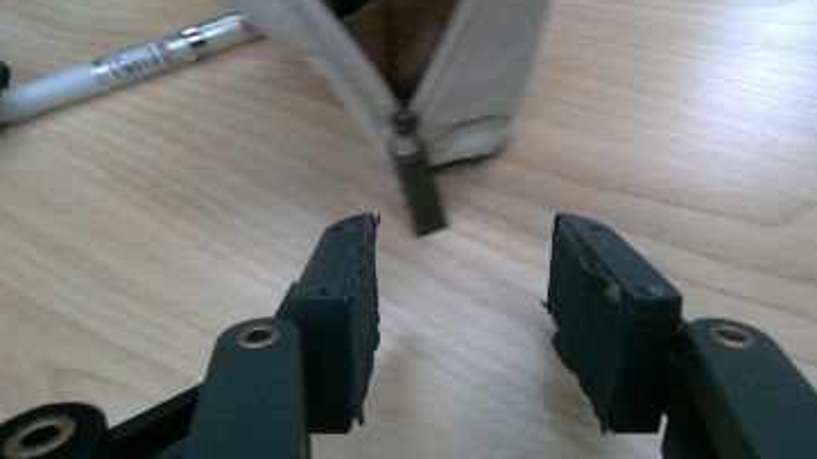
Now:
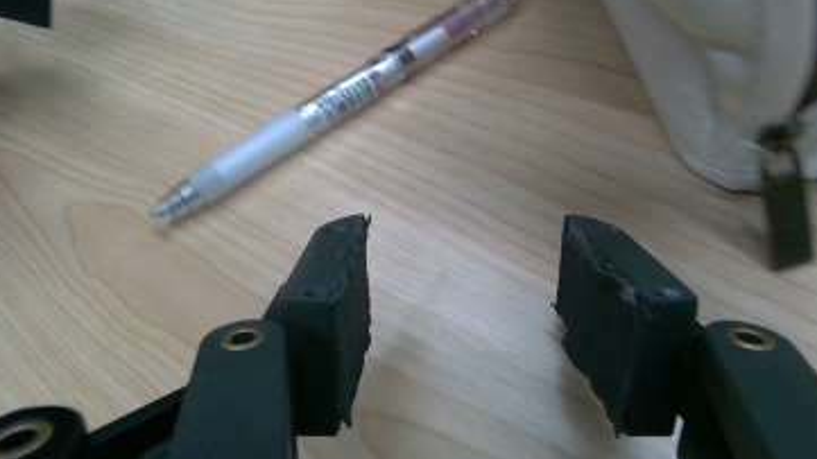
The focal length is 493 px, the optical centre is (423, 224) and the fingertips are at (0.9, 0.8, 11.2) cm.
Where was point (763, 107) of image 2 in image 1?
[375, 103]
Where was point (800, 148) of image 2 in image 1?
[424, 134]
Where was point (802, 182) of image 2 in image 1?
[427, 161]
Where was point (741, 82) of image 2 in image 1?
[344, 82]
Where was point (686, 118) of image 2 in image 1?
[357, 112]
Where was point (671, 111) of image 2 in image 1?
[349, 106]
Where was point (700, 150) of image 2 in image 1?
[373, 139]
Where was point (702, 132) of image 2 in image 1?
[365, 124]
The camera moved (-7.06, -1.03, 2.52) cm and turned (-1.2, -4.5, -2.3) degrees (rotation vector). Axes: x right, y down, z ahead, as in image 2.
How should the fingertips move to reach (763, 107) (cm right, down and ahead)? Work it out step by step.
Same point in image 1: (375, 103)
Lens distortion: small
With the camera's turn undone = (375, 103) rotated by (1.2, 4.5, 2.3) degrees = (419, 91)
Shift in x = 419 − 763 = -344 px
Pixels from centre = 419 − 423 = -4 px
Depth = (focal length × move right − pixels from centre × move ahead) ÷ shift = (493 × (-7.06) − (-4) × 2.52) ÷ (-344) = (-3480.58 − (-10.08)) ÷ (-344) = -3470.5 ÷ (-344) = 10.1 cm
Right of the camera = (x − centre x) × depth ÷ focal length = (763 − 423) × 10.1 ÷ 493 = 7.0 cm
Down from the camera = (y − centre y) × depth ÷ focal length = (107 − 224) × 10.1 ÷ 493 = -2.4 cm
From the fingertips = (right, down, depth) − fingertips = (7.0, -2.4, 10.1) − (0.9, 0.8, 11.2) = (6.1, -3.2, -1.1) cm
If I closed now, would that point be between the fingertips? no
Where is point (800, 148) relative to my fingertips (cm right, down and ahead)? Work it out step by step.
Same point in image 1: (424, 134)
Lens distortion: small
With the camera's turn undone = (424, 134) rotated by (1.2, 4.5, 2.3) degrees = (467, 124)
Shift in x = 467 − 800 = -333 px
Pixels from centre = 467 − 423 = 44 px
Depth = (focal length × move right − pixels from centre × move ahead) ÷ shift = (493 × (-7.06) − 44 × 2.52) ÷ (-333) = (-3480.58 − 110.88) ÷ (-333) = -3591.46 ÷ (-333) = 10.8 cm
Right of the camera = (x − centre x) × depth ÷ focal length = (800 − 423) × 10.8 ÷ 493 = 8.3 cm
Down from the camera = (y − centre y) × depth ÷ focal length = (148 − 224) × 10.8 ÷ 493 = -1.7 cm
From the fingertips = (right, down, depth) − fingertips = (8.3, -1.7, 10.8) − (0.9, 0.8, 11.2) = (7.4, -2.5, -0.4) cm
If I closed now, would that point be between the fingertips? no
